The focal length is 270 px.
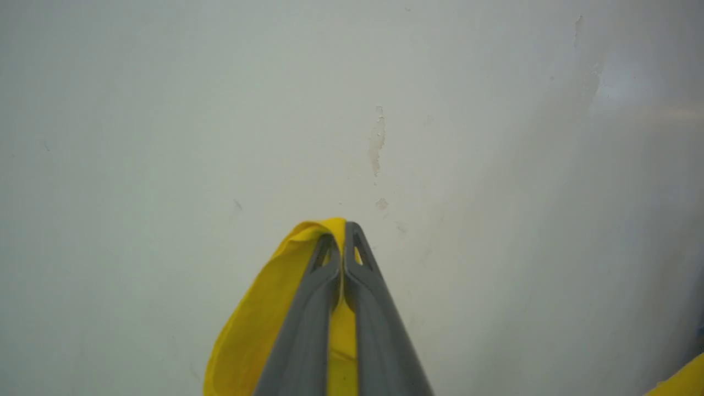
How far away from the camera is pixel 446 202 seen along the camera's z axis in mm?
372

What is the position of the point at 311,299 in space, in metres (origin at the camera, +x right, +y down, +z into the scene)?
(-0.010, 0.028, 0.071)

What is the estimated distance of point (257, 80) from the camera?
0.995 feet

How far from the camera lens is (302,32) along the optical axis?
0.304 meters

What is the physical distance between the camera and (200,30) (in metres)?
0.286

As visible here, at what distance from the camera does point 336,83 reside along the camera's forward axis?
320 mm

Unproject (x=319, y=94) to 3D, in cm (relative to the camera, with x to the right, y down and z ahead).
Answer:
(-3.6, -11.1, 31.5)

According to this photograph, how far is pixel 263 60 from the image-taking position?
0.989 feet

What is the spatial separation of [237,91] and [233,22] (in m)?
0.073

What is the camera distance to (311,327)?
6.4 cm

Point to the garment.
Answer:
(258, 318)

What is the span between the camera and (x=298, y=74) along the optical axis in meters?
0.310

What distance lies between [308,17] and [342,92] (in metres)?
0.090
